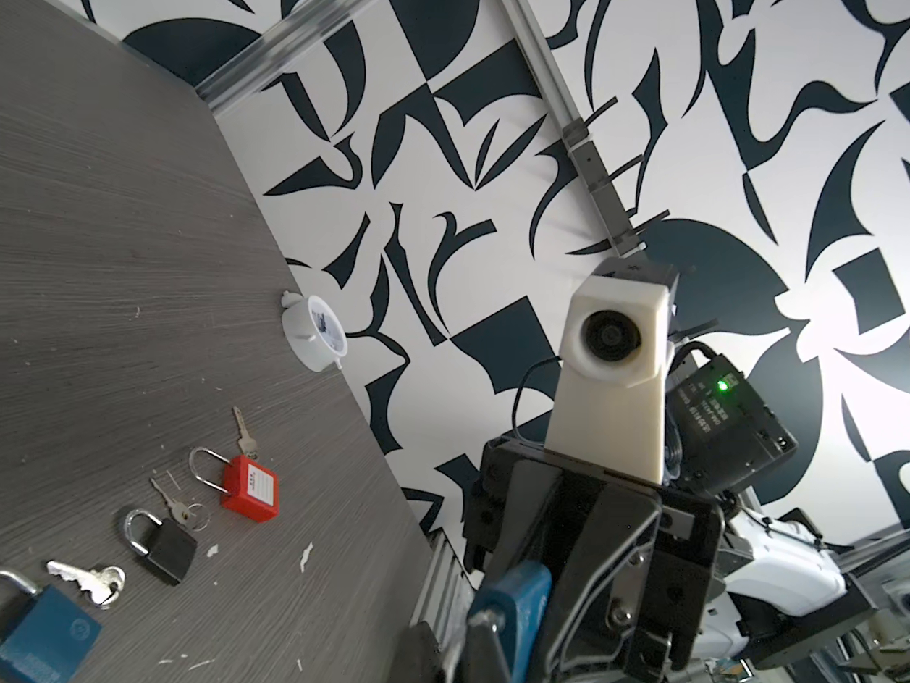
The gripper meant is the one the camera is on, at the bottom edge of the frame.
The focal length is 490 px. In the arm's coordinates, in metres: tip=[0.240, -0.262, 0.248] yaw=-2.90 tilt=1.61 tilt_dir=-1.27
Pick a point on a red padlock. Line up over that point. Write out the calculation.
Red padlock: at (249, 488)
Where the gripper would land: below the image
Offset right in the image ≈ 0.044 m
Offset up in the image ≈ 0.269 m
Image right, in the arm's axes = (cos(yaw), sin(yaw)) = (cos(-2.90), sin(-2.90)) = (-0.971, -0.239)
Image up, in the arm's axes = (-sin(yaw), cos(yaw)) = (0.239, -0.971)
Move = offset right × image right + offset up × image up = 0.044 × (-0.971, -0.239) + 0.269 × (0.239, -0.971) = (0.022, -0.272) m
Goal = tip + move = (0.240, -0.262) + (0.022, -0.272) = (0.262, -0.534) m
Length of the move = √(0.022² + (-0.272)²) = 0.273 m
Lined up before moving (within 0.02 m)? 0.273 ≥ 0.02, so no
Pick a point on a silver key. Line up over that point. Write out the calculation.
Silver key: at (82, 579)
Where the gripper would land: below the image
Offset right in the image ≈ -0.005 m
Offset up in the image ≈ 0.143 m
Image right, in the arm's axes = (cos(yaw), sin(yaw)) = (cos(-2.90), sin(-2.90)) = (-0.971, -0.239)
Image up, in the arm's axes = (-sin(yaw), cos(yaw)) = (0.239, -0.971)
Move = offset right × image right + offset up × image up = -0.005 × (-0.971, -0.239) + 0.143 × (0.239, -0.971) = (0.039, -0.138) m
Goal = tip + move = (0.240, -0.262) + (0.039, -0.138) = (0.279, -0.400) m
Length of the move = √(0.039² + (-0.138)²) = 0.143 m
Lined up before moving (within 0.02 m)? 0.143 ≥ 0.02, so no
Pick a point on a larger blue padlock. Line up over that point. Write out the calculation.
Larger blue padlock: at (39, 637)
Where the gripper would land: below the image
Offset right in the image ≈ -0.004 m
Offset up in the image ≈ 0.103 m
Image right, in the arm's axes = (cos(yaw), sin(yaw)) = (cos(-2.90), sin(-2.90)) = (-0.971, -0.239)
Image up, in the arm's axes = (-sin(yaw), cos(yaw)) = (0.239, -0.971)
Move = offset right × image right + offset up × image up = -0.004 × (-0.971, -0.239) + 0.103 × (0.239, -0.971) = (0.029, -0.099) m
Goal = tip + move = (0.240, -0.262) + (0.029, -0.099) = (0.269, -0.361) m
Length of the move = √(0.029² + (-0.099)²) = 0.103 m
Lined up before moving (within 0.02 m)? 0.103 ≥ 0.02, so no
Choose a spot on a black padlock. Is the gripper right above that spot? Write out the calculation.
Black padlock: at (162, 546)
Where the gripper would land: below the image
Offset right in the image ≈ 0.018 m
Offset up in the image ≈ 0.185 m
Image right, in the arm's axes = (cos(yaw), sin(yaw)) = (cos(-2.90), sin(-2.90)) = (-0.971, -0.239)
Image up, in the arm's axes = (-sin(yaw), cos(yaw)) = (0.239, -0.971)
Move = offset right × image right + offset up × image up = 0.018 × (-0.971, -0.239) + 0.185 × (0.239, -0.971) = (0.027, -0.184) m
Goal = tip + move = (0.240, -0.262) + (0.027, -0.184) = (0.267, -0.446) m
Length of the move = √(0.027² + (-0.184)²) = 0.186 m
Lined up (within 0.02 m)? 0.186 ≥ 0.02, so no
